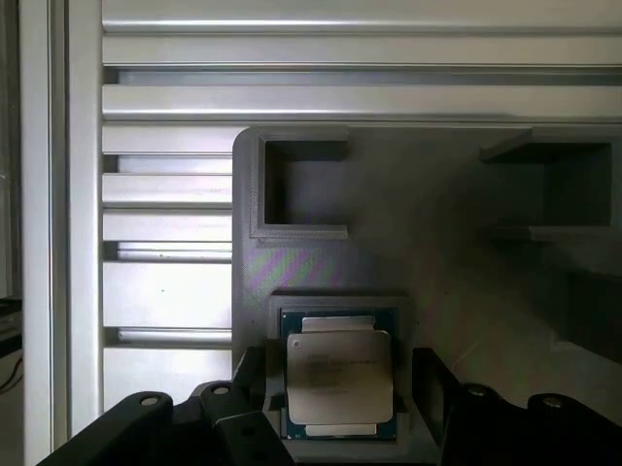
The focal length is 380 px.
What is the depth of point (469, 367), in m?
0.166
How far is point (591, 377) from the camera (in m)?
0.165
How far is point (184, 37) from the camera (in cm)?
17.1
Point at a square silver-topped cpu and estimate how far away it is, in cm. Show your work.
Position in the image: (340, 374)
Edge pixels: (286, 378), (391, 376)
Apparent size = √((391 − 286)² + (378 − 376)²) = 105 px
True size ≈ 4.2 cm
Depth = focal length × true size / apparent size = 380 × 4.2 / 105 = 15.2 cm
